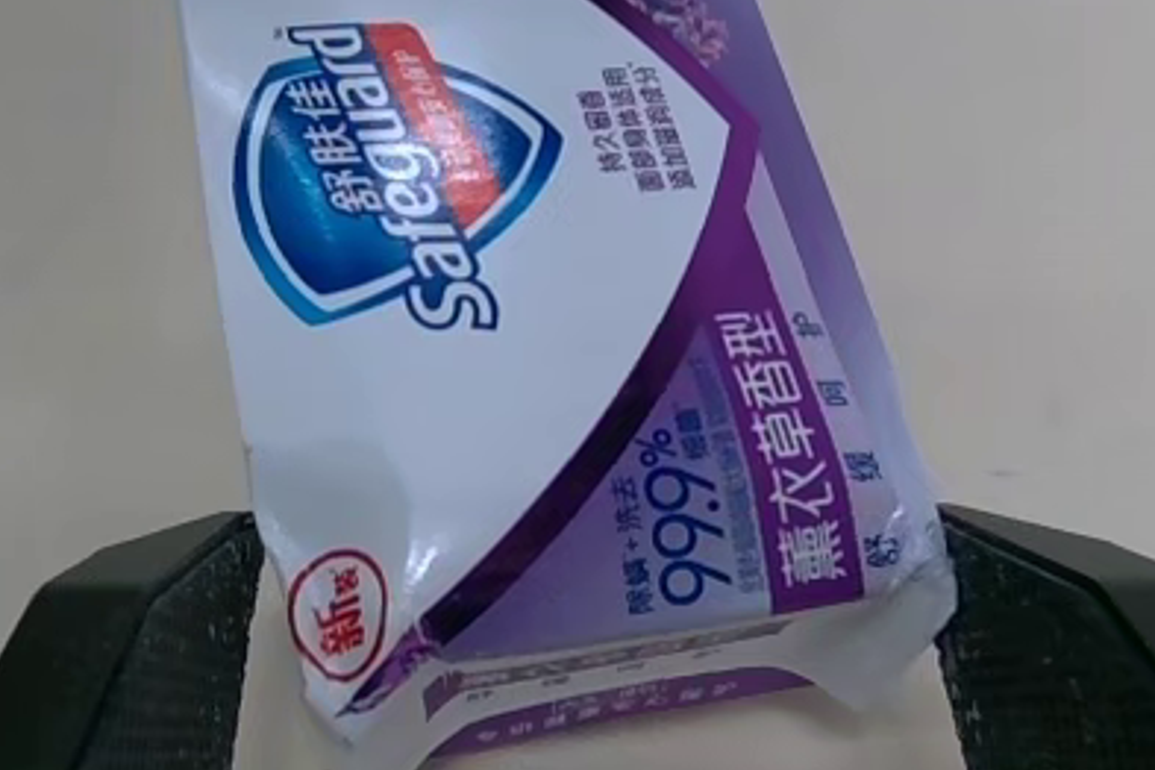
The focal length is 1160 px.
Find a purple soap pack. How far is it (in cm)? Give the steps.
Pixel: (536, 260)
Opposite edges: (223, 298), (820, 168)
Apparent span = sqrt((820 - 223)**2 + (298 - 168)**2) = 611 px
Actual span ~ 5.6 cm
Depth = focal length * actual span / apparent span = 1160 * 5.6 / 611 = 10.6 cm
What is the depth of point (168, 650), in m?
0.079
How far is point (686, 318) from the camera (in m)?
0.097
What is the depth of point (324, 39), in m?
0.112
